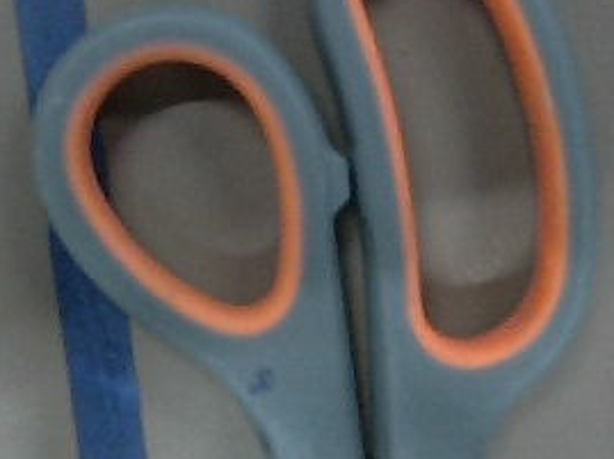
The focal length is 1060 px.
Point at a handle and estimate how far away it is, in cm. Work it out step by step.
Pixel: (441, 387)
Edge pixels: (365, 260), (591, 231)
Size in the image = sqrt((591 - 365)**2 + (260 - 231)**2) = 228 px
Physical size ~ 3.5 cm
Distance from the camera = focal length * physical size / size in the image = 1060 * 3.5 / 228 = 16.3 cm
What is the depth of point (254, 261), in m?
0.16
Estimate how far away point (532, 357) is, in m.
0.16
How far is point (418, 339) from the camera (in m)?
0.16
